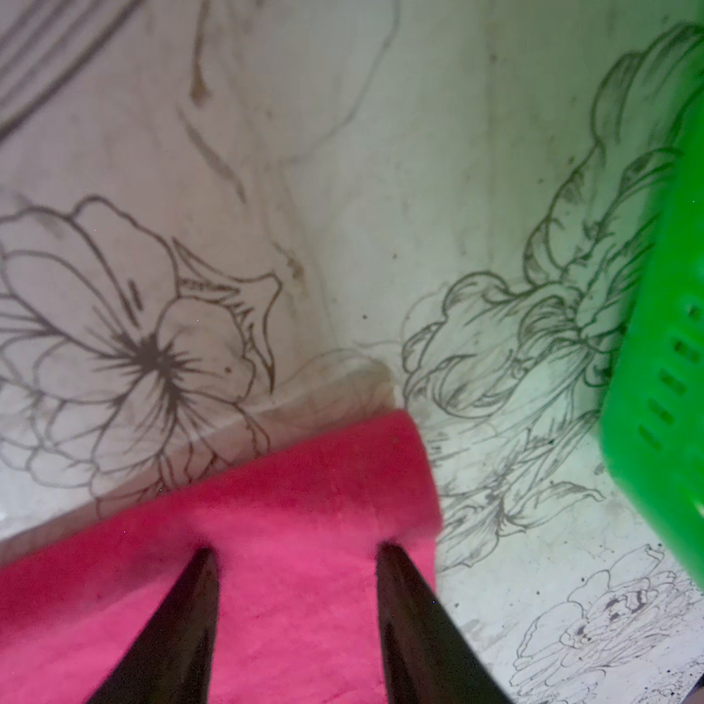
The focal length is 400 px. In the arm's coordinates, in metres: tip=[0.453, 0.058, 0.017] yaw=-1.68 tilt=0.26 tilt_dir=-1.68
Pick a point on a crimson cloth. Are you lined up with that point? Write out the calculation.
Crimson cloth: pixel (26, 636)
Going straight down, the gripper lands at: (303, 570)
Offset right in the picture ≈ -0.059 m
Offset up in the picture ≈ 0.004 m
Picture right, in the arm's axes = (cos(yaw), sin(yaw)) = (cos(-1.68), sin(-1.68)) = (-0.109, -0.994)
Picture up, in the arm's axes = (-sin(yaw), cos(yaw)) = (0.994, -0.109)
Move = offset right × picture right + offset up × picture up = -0.059 × (-0.109, -0.994) + 0.004 × (0.994, -0.109) = (0.010, 0.058) m
Goal = tip + move = (0.453, 0.058) + (0.010, 0.058) = (0.463, 0.116) m
Distance to move = √(0.010² + 0.058²) = 0.059 m
Lined up (within 0.02 m)? 0.059 ≥ 0.02, so no
